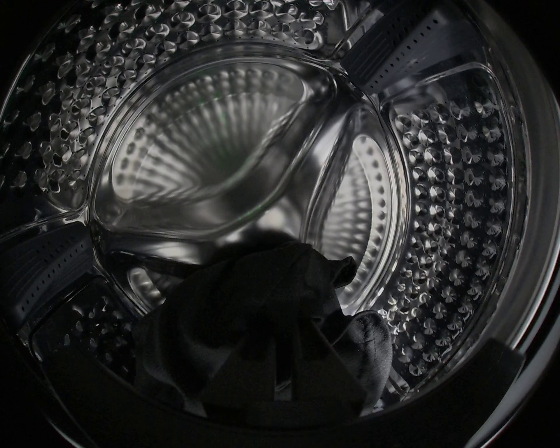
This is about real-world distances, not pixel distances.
1. distance from the point at (388, 269) to the point at (319, 119)?
Roughly 271 mm.
2. Tell me which of the point at (272, 103) and the point at (388, 269) sits nearer to the lens.
The point at (272, 103).
3. What depth would a depth sensor at the camera report for the point at (396, 178)?
Roughly 211 mm.
4. I'm wondering how far the point at (264, 171) is from the point at (323, 200).
Roughly 77 mm.
5. Give an estimate of the distance between the point at (272, 103) and the point at (237, 183).
Roughly 110 mm.
6. Need depth of the point at (319, 119) from the camera.
Roughly 161 mm.
7. Depth of the point at (323, 200) from the viewer?
Roughly 176 mm.
